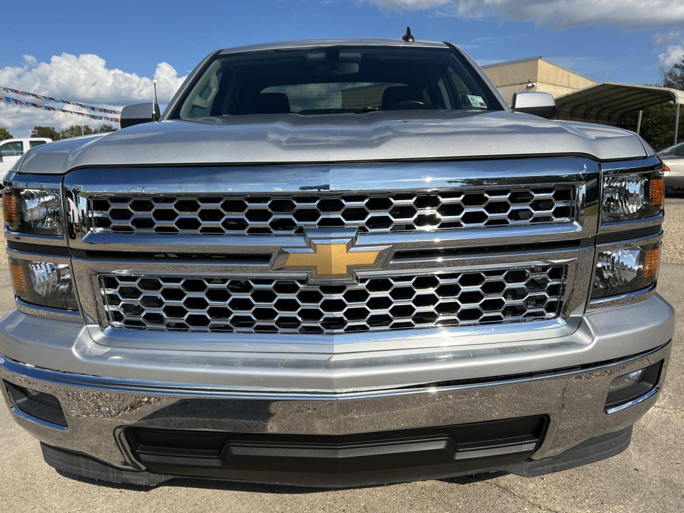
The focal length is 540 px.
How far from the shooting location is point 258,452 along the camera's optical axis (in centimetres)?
163

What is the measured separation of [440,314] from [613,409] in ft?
2.08

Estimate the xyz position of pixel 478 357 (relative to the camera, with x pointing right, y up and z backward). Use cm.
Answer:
(40, -29, -159)

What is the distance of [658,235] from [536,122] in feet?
1.85

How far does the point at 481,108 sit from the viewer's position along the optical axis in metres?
2.84

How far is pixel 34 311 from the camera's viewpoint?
5.86 ft

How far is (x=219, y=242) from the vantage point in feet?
5.24

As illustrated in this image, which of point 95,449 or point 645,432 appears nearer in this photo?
point 95,449

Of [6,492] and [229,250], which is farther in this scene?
[6,492]

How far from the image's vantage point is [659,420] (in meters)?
2.75

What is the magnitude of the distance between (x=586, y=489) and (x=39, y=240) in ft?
7.31

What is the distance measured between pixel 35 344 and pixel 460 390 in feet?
4.30

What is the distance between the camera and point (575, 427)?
1.70 metres

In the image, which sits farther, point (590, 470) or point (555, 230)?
point (590, 470)

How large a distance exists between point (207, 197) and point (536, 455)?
4.23 feet

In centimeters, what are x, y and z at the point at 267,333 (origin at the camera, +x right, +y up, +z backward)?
(-23, -24, -167)

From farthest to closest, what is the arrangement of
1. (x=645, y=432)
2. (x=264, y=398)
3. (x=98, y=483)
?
1. (x=645, y=432)
2. (x=98, y=483)
3. (x=264, y=398)

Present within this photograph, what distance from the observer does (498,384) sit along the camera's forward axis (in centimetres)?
158

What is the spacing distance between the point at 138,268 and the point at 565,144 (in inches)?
53.1

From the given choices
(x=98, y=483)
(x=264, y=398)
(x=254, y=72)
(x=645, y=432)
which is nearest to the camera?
(x=264, y=398)

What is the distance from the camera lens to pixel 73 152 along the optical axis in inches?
68.2

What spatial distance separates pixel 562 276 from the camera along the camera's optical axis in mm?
1703

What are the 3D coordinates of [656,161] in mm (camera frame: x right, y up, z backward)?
(1014, 306, -1760)
